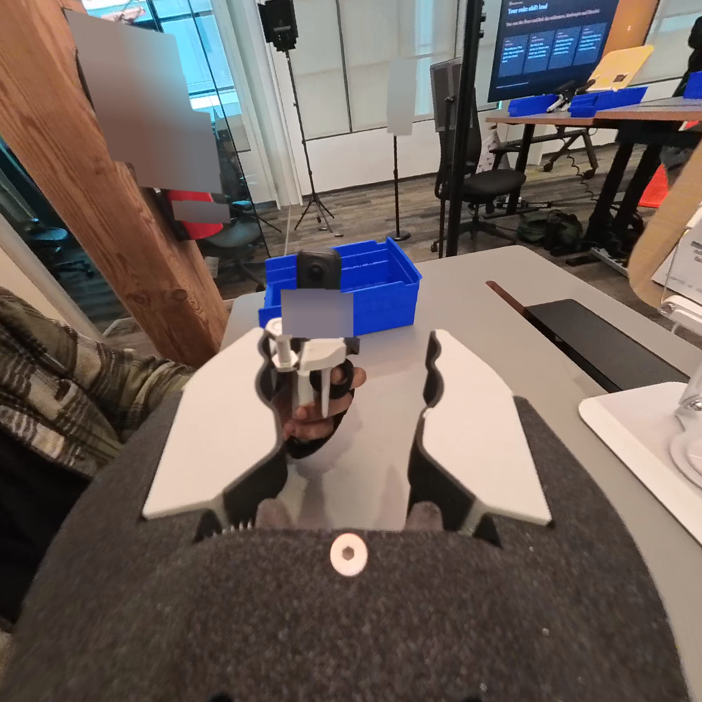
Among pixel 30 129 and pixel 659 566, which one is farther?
pixel 30 129

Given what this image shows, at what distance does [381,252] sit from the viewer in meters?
0.668

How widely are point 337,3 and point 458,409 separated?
18.007ft

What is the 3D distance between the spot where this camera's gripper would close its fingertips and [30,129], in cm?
78.1

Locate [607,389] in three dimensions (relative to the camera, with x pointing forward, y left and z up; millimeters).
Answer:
(410, -357, -54)

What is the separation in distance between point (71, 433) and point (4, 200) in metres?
4.262

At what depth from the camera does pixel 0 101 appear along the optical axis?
0.495 m

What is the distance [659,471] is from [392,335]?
0.381 metres

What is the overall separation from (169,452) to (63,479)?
1.064ft

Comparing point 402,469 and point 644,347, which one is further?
point 644,347

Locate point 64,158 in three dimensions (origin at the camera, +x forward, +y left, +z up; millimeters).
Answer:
(552, 536, 360)

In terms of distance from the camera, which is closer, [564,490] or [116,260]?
[564,490]

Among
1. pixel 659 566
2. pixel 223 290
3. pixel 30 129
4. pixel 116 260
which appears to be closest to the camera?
pixel 659 566

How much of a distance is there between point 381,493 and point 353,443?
74 mm

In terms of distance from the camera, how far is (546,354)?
1.534ft

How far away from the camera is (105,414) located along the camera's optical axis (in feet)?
1.218

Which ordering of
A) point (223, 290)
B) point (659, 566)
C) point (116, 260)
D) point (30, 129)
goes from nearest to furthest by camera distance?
point (659, 566)
point (30, 129)
point (116, 260)
point (223, 290)

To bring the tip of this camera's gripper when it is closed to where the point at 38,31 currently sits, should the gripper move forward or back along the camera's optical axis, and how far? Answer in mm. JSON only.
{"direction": "forward", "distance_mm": 310}

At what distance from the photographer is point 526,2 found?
2817 millimetres

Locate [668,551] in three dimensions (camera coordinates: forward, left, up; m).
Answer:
(0.264, -0.285, -0.180)

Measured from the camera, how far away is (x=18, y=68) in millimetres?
474

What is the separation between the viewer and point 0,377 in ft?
0.825

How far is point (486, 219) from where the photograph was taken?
3.015m

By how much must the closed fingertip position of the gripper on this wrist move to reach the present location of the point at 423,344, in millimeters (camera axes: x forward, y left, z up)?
(377, -128, 1)

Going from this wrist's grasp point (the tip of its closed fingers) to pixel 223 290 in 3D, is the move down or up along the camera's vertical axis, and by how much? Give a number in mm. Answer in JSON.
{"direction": "up", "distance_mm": 502}

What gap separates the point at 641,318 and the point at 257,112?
4895 millimetres

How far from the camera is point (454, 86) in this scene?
61.89 inches
